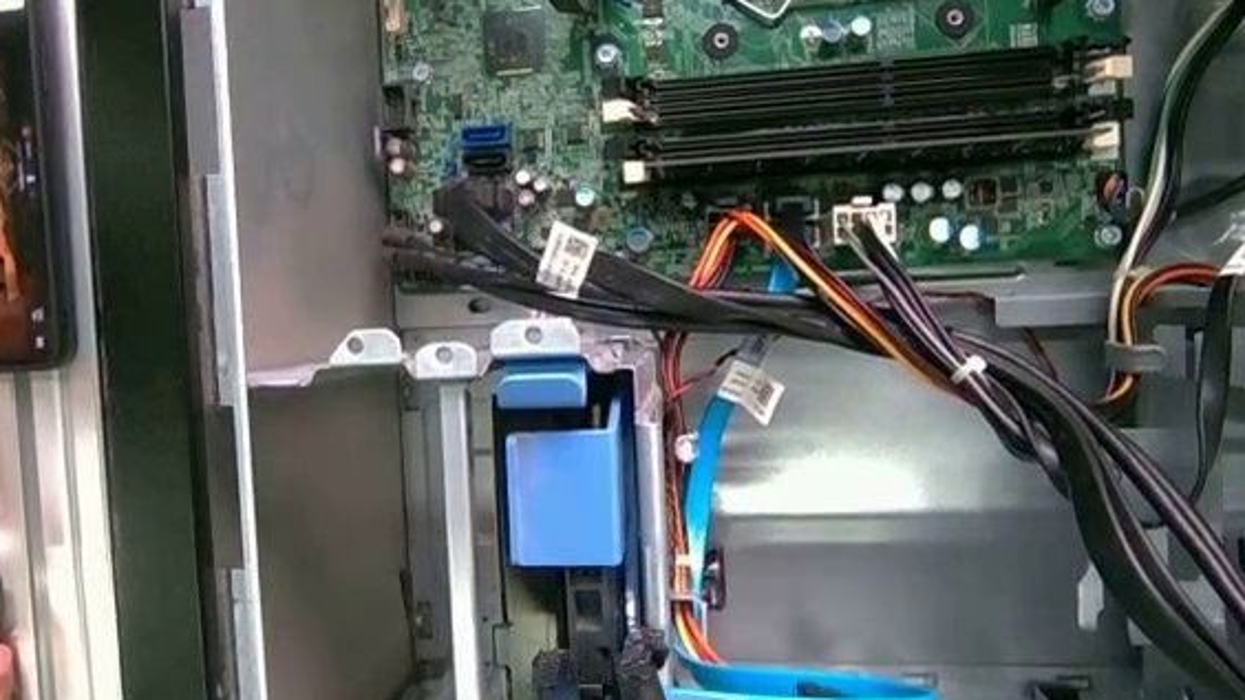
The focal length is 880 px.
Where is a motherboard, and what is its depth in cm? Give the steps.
Location: (665, 16)
Opposite edges: (382, 40), (1124, 40)
Span in the image = 1124 − 382 = 742 px
True span ≈ 24.1 cm
Distance from the camera = focal length × true span / span in the image = 880 × 24.1 / 742 = 28.6 cm
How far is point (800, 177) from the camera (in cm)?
28.7
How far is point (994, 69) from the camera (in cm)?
27.5
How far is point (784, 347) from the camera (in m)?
0.311
